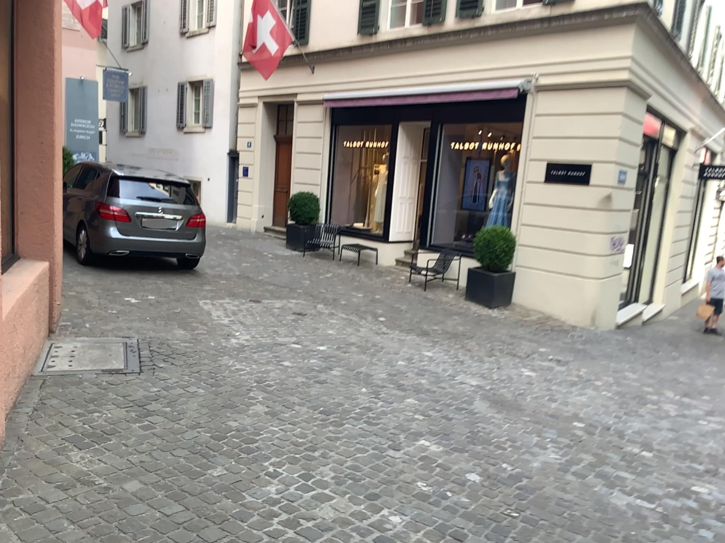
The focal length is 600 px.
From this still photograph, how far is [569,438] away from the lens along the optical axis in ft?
14.1

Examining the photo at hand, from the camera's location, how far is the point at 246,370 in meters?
4.73

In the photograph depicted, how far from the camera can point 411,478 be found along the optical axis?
3.20 m

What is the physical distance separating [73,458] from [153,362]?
1.73 meters

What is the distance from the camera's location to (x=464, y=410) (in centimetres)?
456

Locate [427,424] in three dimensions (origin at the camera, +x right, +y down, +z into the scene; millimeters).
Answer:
(482, 1035, 4094)

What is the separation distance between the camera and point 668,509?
3.33 meters

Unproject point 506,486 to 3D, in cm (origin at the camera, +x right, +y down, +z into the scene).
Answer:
(82, 117, 328)

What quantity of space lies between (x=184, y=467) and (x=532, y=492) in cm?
184

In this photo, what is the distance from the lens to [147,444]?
3199 mm

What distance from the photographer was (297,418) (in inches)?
151

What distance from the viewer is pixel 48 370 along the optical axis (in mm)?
4098

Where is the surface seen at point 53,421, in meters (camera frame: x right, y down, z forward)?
(-1.65, 0.82, 3.29)

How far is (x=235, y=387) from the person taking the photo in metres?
4.30

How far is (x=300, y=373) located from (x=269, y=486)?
1961mm
